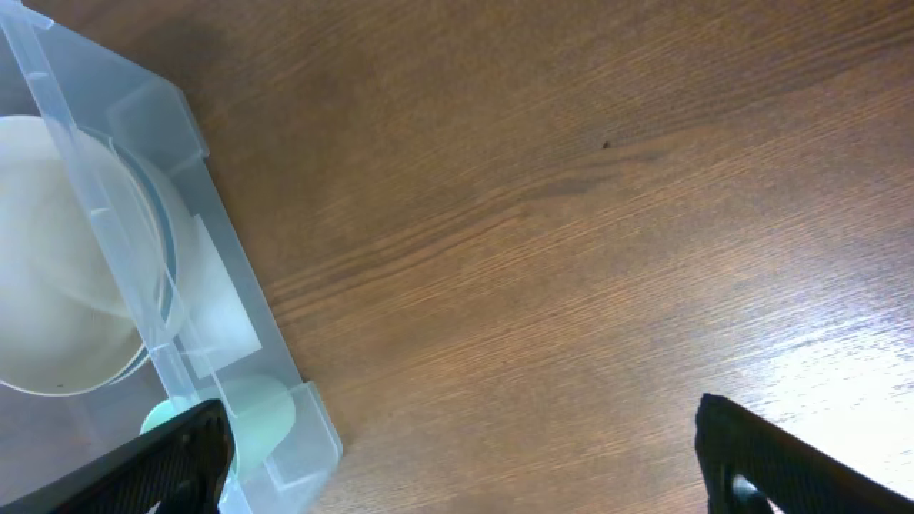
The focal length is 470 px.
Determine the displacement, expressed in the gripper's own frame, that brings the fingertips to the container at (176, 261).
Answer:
20.1 cm to the left / 7.1 cm down / 22.7 cm forward
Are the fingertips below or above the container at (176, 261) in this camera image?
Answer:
Below
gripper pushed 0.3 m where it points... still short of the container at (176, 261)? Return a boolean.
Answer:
False
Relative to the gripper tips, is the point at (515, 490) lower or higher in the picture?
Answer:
Lower
